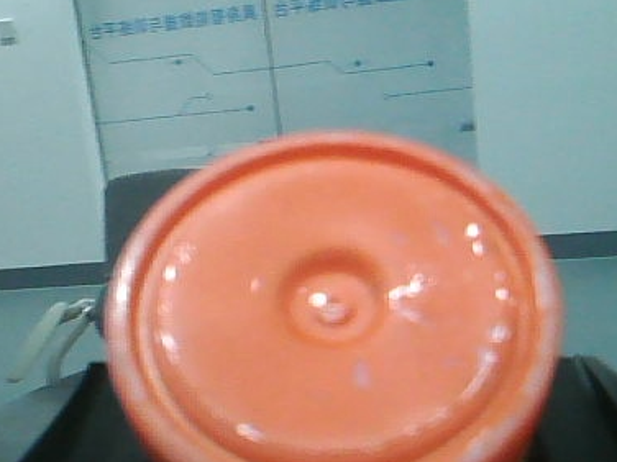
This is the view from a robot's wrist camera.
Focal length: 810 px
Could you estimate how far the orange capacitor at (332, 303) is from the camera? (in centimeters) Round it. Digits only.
9
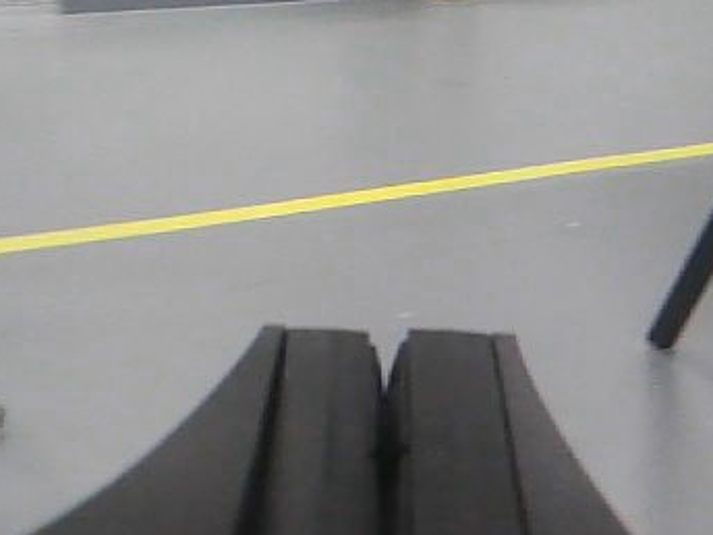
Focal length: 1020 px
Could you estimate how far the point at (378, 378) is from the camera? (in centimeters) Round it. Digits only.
12
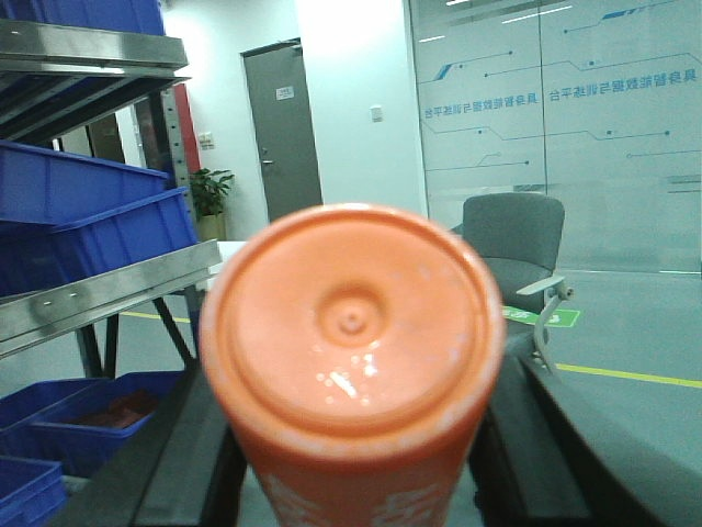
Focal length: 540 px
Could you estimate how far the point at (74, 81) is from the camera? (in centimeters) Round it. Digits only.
136
